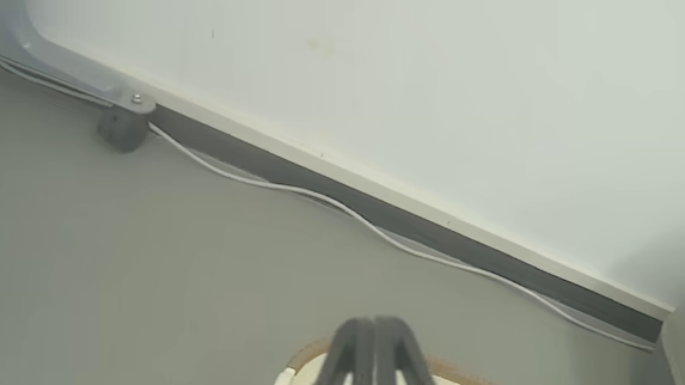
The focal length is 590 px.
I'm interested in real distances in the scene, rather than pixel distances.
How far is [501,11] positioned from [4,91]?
0.68 metres

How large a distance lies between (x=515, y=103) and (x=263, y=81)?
34.5cm

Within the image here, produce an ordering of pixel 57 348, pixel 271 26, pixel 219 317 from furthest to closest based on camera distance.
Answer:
pixel 271 26 → pixel 219 317 → pixel 57 348

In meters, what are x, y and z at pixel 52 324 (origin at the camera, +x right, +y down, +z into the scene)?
(-0.299, 0.137, 0.611)

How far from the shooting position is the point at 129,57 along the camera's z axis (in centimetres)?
87.6

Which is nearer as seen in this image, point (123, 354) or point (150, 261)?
point (123, 354)

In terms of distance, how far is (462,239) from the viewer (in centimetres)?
92.6

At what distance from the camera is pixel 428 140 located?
0.85 meters

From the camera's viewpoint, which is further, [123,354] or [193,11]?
[193,11]

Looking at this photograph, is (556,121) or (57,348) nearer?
(57,348)

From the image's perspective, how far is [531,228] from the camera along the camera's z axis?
2.949ft

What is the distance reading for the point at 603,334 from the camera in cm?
92.9

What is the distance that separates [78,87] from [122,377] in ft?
1.42

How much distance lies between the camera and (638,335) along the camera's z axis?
95.1 centimetres

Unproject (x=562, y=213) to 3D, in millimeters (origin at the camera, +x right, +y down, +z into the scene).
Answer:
(335, 31, 873)

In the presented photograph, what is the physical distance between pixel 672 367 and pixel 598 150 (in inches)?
12.30

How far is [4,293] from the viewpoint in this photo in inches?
24.52

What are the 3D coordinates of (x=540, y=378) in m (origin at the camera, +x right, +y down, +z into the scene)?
(0.287, 0.265, 0.796)

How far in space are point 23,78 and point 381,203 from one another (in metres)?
0.55

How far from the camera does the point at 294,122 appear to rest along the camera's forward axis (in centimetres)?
88.2

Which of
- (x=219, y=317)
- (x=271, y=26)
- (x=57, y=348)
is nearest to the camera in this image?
(x=57, y=348)

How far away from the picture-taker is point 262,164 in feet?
3.01

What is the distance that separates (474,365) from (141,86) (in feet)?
1.99
